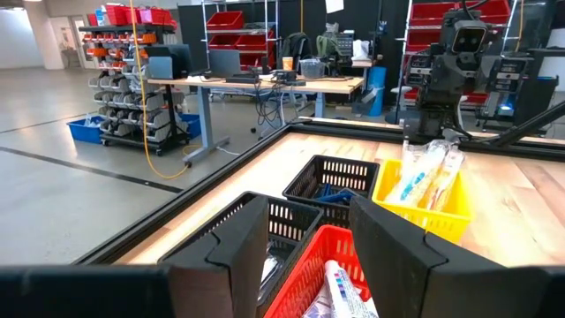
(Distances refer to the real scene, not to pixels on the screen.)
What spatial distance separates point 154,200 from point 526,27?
439.5cm

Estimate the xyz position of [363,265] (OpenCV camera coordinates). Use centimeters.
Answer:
(2.6, 3.4, 9.3)

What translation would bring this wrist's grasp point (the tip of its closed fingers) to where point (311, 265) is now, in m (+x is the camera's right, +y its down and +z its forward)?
(0.015, 0.080, 0.165)

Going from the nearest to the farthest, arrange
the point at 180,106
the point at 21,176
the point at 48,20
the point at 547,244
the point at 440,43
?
the point at 547,244 < the point at 440,43 < the point at 21,176 < the point at 180,106 < the point at 48,20

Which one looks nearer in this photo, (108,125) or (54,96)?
(108,125)

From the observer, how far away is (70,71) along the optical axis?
5800mm

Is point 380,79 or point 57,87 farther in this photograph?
point 57,87

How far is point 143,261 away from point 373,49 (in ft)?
15.44

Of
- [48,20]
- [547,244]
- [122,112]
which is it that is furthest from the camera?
[48,20]

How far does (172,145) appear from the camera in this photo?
3279 mm

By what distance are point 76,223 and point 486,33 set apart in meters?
2.40

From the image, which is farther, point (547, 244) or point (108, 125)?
point (108, 125)

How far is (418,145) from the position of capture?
700 millimetres

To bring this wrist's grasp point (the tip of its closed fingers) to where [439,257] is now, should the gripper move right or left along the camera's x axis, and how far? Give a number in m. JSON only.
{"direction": "right", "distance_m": 0.023}

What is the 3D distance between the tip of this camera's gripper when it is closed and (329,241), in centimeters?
20.8

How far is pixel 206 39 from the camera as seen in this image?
4.85 m

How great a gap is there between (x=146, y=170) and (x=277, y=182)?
8.474 feet

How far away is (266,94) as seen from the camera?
94.87 inches

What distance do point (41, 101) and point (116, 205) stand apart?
3.94 m

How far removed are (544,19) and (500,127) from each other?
124.6 centimetres

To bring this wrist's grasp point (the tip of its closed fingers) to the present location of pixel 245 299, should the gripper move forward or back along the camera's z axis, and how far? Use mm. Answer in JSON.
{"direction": "back", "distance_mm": 36}

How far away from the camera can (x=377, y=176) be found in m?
0.45

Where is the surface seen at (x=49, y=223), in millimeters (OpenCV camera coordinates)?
(-1630, 421, 1961)

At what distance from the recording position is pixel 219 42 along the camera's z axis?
189.24 inches

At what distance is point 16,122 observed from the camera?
3.92 m

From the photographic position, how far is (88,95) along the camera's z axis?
4.93 meters

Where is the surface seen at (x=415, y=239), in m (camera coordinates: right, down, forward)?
(0.032, 0.019, 0.069)
